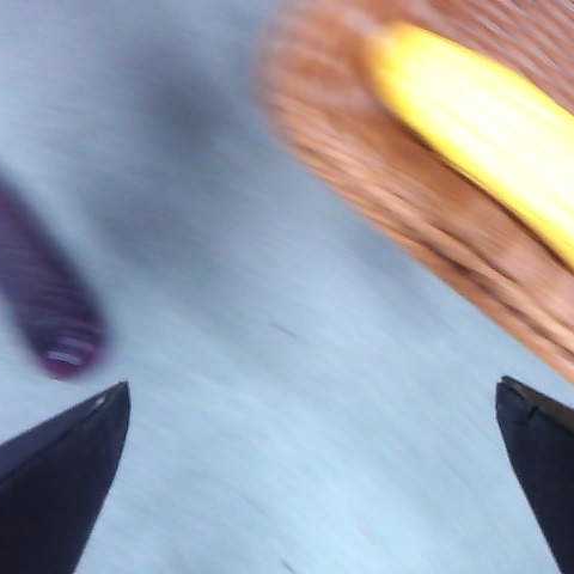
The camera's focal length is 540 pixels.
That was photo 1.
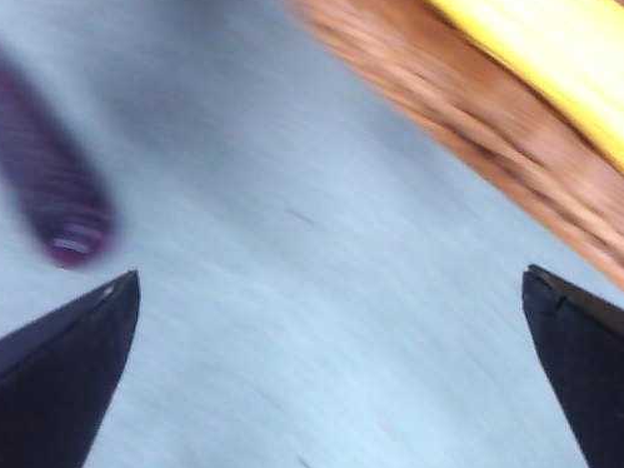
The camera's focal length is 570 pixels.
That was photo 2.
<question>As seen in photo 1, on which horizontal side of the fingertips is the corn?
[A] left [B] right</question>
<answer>[B] right</answer>
